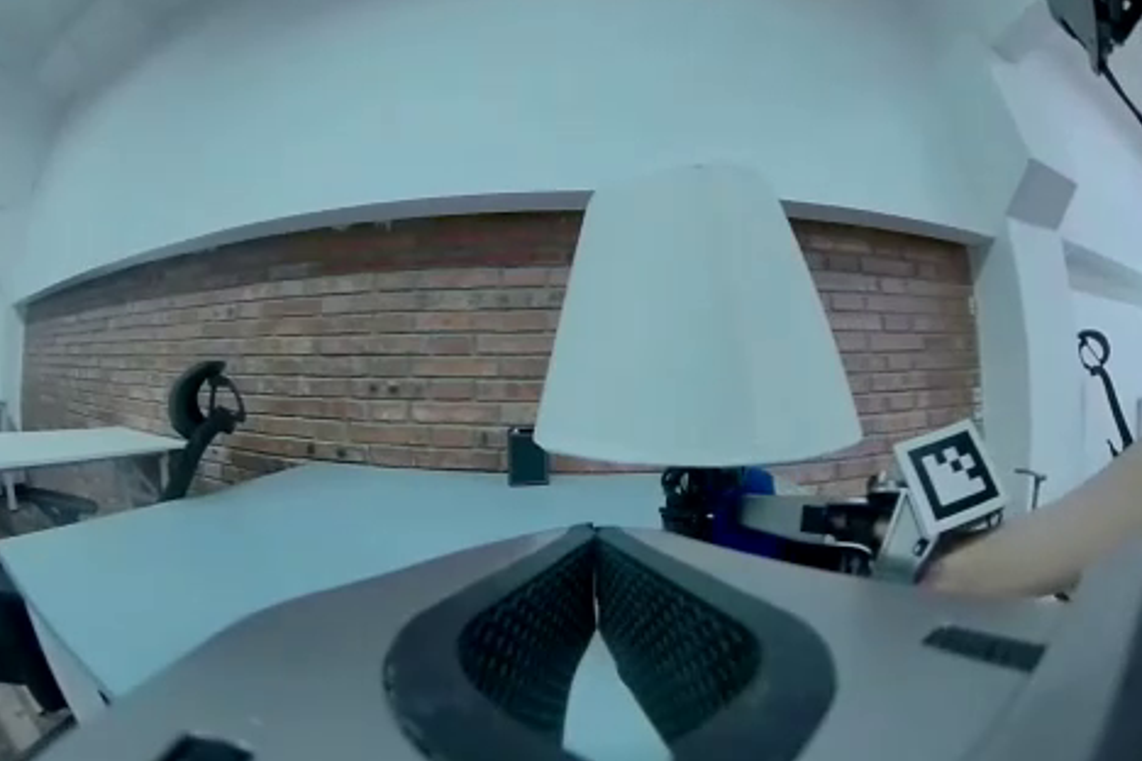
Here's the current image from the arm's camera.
The shade at <696, 350> — how wide is it in reality?
Answer: Approx. 15.8 centimetres
Depth to the shade at <696, 350>, please.
Answer: Approx. 17.9 centimetres
